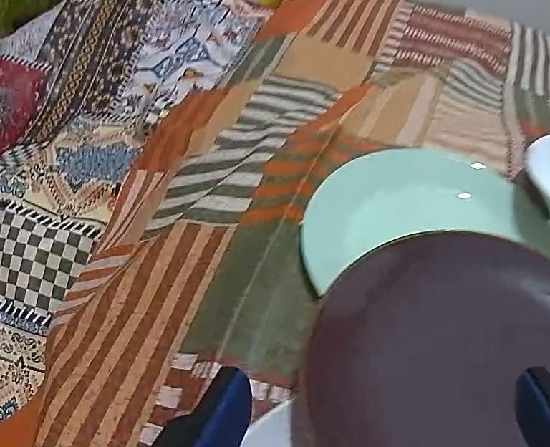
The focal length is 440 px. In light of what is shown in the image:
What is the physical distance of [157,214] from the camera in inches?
15.56

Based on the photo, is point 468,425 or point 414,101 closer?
point 468,425

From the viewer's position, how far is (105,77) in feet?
2.258

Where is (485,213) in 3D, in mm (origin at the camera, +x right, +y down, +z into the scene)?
(157, -10, 304)

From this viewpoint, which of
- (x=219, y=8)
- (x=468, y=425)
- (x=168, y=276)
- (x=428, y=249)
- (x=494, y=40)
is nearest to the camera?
(x=468, y=425)

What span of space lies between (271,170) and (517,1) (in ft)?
4.688

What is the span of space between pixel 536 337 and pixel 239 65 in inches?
21.18

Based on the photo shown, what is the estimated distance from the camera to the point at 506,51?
596 mm

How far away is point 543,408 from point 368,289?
5.42 inches

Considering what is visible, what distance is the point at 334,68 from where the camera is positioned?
0.561m

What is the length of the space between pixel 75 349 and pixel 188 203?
0.150m

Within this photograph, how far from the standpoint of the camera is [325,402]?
0.568 ft

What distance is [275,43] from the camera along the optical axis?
61.5 centimetres

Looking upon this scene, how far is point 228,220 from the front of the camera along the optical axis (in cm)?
32.1

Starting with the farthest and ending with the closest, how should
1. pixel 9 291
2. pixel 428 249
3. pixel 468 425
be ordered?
1. pixel 9 291
2. pixel 428 249
3. pixel 468 425

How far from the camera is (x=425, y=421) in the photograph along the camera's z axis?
6.84 inches

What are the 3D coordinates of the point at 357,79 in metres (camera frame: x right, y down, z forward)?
(0.102, -0.191, 0.553)

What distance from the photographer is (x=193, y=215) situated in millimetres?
335

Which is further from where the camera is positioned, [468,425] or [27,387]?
[27,387]

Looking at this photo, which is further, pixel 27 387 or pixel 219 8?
pixel 219 8

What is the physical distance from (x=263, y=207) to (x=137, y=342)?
0.127 metres

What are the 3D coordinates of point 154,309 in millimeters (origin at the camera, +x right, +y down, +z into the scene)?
(-84, 55, 288)

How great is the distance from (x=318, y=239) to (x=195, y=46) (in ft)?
1.724
